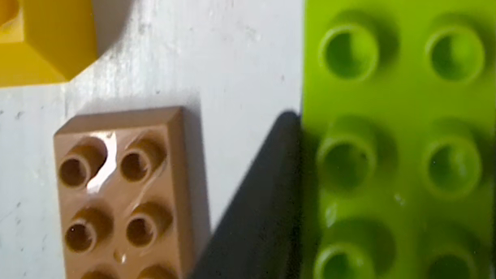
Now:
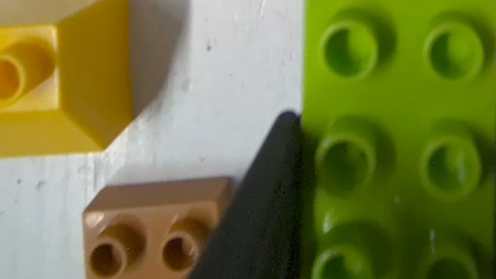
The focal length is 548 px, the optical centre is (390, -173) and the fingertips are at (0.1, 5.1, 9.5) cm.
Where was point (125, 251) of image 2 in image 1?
[89, 165]
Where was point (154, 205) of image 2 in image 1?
[115, 129]
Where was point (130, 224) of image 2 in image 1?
[93, 143]
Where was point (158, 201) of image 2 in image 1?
[119, 126]
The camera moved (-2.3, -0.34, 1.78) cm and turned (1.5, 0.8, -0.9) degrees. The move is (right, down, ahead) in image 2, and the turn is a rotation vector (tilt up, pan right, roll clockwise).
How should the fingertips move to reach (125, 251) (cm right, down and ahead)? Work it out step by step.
In image 1: (89, 165)
Lens distortion: small
Corrected for the turn = (89, 165) rotated by (-1.5, -0.8, 0.9) degrees = (68, 183)
Disparity in y = 183 − 251 = -68 px
Pixels from centre = 183 − (-173) = 356 px
Depth = (focal length × move down − pixels from centre × move ahead) ÷ disparity = (548 × (-0.34) − 356 × 1.78) ÷ (-68) = (-186.32 − 633.68) ÷ (-68) = -820 ÷ (-68) = 12.1 cm
Right of the camera ≈ -5.9 cm
Down from the camera ≈ 8.8 cm
From the fingertips = (right, down, depth) − fingertips = (-5.9, 8.8, 12.1) − (0.1, 5.1, 9.5) = (-6.0, 3.7, 2.6) cm
Is that point where the fingertips would close? no
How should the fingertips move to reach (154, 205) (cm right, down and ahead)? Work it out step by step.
In image 1: (115, 129)
Lens distortion: small
Corrected for the turn = (115, 129) rotated by (-1.5, -0.8, 0.9) degrees = (96, 146)
Disparity in y = 146 − 205 = -59 px
Pixels from centre = 146 − (-173) = 319 px
Depth = (focal length × move down − pixels from centre × move ahead) ÷ disparity = (548 × (-0.34) − 319 × 1.78) ÷ (-59) = (-186.32 − 567.82) ÷ (-59) = -754.14 ÷ (-59) = 12.8 cm
Right of the camera ≈ -5.5 cm
Down from the camera ≈ 8.3 cm
From the fingertips = (right, down, depth) − fingertips = (-5.5, 8.3, 12.8) − (0.1, 5.1, 9.5) = (-5.6, 3.2, 3.3) cm
Is that point where the fingertips would close? no
